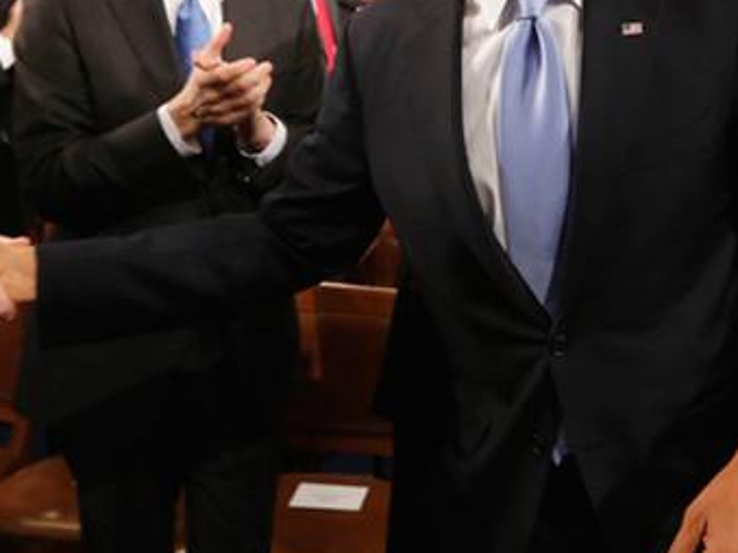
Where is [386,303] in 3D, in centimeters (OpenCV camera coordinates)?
(5, 6, 276)

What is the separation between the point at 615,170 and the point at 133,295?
0.64 m

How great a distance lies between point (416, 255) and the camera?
4.47ft

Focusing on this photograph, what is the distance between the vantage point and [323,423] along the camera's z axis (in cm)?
286

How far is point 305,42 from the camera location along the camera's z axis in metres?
2.21

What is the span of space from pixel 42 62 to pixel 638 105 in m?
1.25

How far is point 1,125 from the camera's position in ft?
12.6

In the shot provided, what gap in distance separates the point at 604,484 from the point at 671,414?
0.37 feet

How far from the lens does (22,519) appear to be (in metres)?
2.54

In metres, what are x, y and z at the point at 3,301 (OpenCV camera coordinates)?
(-0.46, 0.03, 1.50)

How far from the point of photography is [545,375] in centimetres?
130

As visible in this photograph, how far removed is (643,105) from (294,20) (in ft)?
3.62

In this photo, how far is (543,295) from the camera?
1332mm

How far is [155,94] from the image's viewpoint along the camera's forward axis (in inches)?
81.4

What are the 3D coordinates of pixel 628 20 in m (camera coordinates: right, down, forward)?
(0.30, -0.30, 1.26)

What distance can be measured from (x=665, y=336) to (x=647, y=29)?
0.36 m

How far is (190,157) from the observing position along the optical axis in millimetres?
2002

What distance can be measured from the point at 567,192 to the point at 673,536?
43 centimetres
